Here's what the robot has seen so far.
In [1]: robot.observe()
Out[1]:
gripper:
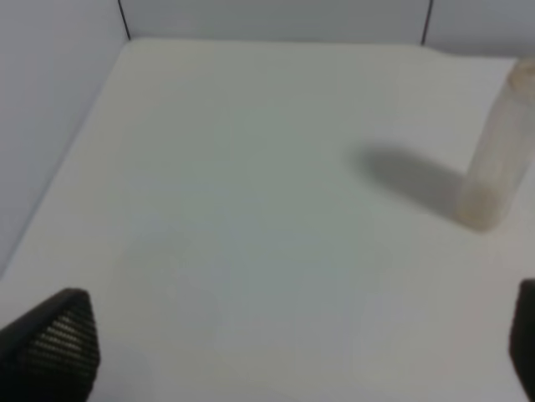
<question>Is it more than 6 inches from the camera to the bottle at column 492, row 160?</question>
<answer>yes</answer>
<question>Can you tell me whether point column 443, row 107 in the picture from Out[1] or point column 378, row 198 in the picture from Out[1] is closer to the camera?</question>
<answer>point column 378, row 198 in the picture from Out[1]</answer>
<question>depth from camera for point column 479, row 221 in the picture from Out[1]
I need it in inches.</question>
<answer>16.3</answer>
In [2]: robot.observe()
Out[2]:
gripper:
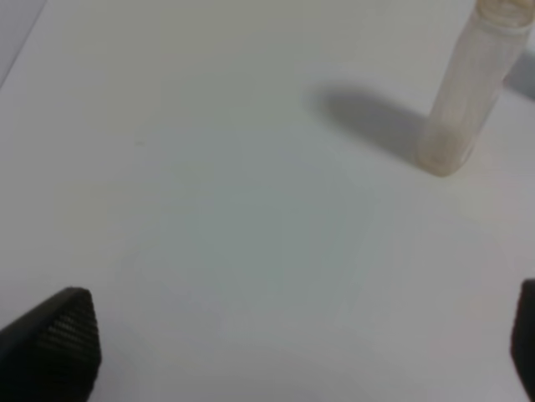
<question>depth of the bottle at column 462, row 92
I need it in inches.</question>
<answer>14.0</answer>
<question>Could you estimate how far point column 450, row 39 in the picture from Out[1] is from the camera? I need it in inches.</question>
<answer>24.8</answer>
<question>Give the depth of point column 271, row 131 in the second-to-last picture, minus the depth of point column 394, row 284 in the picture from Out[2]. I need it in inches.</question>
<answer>7.2</answer>
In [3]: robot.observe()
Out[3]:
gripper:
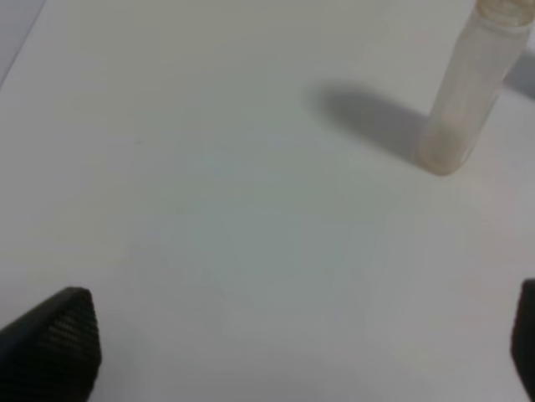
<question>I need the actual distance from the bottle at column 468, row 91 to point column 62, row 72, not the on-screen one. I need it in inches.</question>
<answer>13.7</answer>
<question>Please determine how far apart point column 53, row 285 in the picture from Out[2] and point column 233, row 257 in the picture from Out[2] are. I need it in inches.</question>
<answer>4.6</answer>
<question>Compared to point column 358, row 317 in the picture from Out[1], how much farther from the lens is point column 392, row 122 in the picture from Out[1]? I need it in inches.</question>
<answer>6.2</answer>
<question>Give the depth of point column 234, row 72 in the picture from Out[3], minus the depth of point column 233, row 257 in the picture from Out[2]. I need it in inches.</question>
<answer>5.1</answer>
